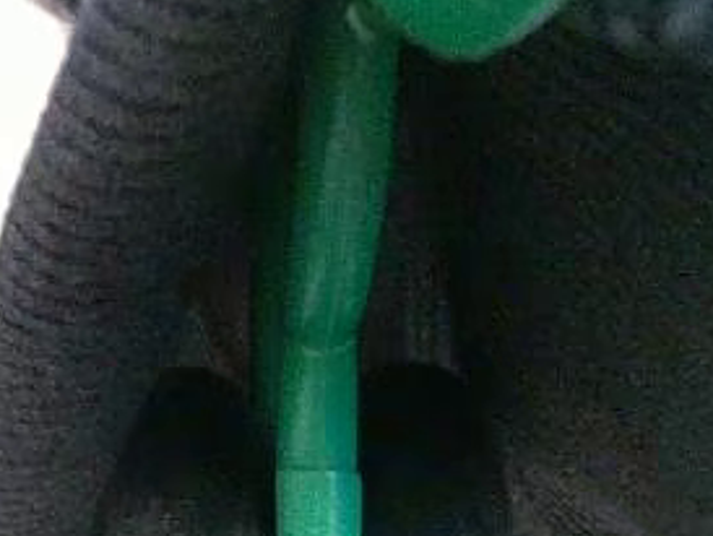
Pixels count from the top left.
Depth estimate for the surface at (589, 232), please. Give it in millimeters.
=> 67 mm
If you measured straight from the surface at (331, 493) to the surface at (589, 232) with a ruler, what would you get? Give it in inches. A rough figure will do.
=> 1 in
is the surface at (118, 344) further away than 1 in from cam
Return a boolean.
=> true
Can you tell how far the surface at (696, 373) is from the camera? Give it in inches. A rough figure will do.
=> 3 in
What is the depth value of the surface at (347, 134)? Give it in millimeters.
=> 64 mm
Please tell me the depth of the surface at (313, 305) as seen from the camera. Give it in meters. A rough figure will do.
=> 0.07 m
